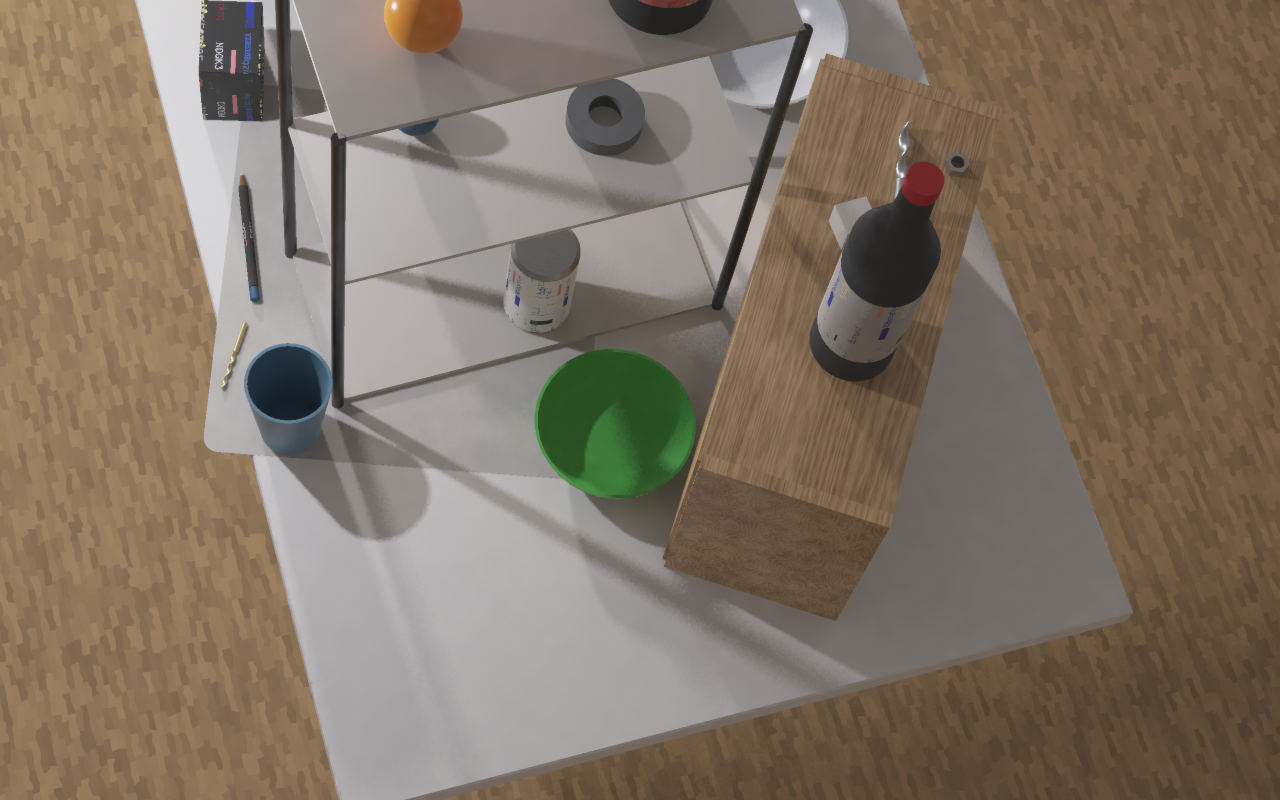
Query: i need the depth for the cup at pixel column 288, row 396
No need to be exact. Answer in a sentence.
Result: Its depth is about 8 ft.
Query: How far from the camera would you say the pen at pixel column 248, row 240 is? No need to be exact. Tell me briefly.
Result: Somewhere near 8 ft.
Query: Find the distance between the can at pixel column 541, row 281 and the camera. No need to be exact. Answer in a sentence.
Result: The depth is 8 ft.
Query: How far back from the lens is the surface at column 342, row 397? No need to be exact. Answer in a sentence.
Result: That's 8 ft.
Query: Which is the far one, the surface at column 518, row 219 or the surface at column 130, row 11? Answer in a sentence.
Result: It's the surface at column 130, row 11.
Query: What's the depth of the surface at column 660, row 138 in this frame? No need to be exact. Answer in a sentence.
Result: That's 7 ft.
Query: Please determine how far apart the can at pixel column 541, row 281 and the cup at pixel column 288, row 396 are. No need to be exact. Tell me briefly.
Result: About 1 ft apart.
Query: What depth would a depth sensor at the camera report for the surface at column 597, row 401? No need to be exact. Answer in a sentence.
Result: That's 8 ft.
